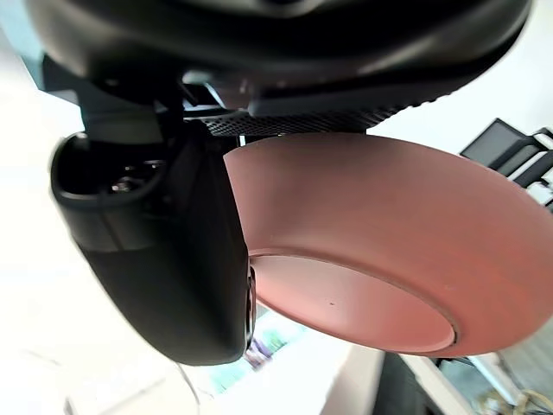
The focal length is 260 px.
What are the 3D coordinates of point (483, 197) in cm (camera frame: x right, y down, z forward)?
(6.3, -0.4, 8.2)

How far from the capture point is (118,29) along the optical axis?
0.039m

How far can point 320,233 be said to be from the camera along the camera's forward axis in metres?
0.082

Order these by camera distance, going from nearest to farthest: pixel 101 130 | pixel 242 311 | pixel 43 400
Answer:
pixel 101 130 → pixel 242 311 → pixel 43 400

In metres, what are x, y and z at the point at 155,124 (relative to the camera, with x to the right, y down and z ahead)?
(-0.023, -0.016, 0.049)

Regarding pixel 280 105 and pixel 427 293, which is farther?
pixel 427 293

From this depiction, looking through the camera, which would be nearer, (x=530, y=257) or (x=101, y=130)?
(x=101, y=130)

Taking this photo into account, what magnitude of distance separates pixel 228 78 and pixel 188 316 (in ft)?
0.168

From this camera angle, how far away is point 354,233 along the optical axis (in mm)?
79

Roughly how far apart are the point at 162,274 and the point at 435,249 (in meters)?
0.074

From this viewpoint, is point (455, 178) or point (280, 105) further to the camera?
point (455, 178)

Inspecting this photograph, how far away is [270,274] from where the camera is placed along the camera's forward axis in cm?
18.9

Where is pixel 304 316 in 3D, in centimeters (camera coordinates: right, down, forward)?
(1.9, 8.5, 21.0)

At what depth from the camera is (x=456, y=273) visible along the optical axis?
0.079 meters

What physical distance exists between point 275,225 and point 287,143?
0.097 feet

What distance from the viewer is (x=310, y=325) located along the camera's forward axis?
0.698 feet

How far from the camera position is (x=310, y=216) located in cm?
8.4

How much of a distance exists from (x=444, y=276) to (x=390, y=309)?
109mm

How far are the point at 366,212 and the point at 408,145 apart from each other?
0.026 m

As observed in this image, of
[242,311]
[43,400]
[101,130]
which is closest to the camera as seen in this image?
[101,130]

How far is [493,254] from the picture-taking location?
80mm

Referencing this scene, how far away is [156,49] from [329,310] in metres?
0.199

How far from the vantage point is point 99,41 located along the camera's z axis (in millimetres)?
41
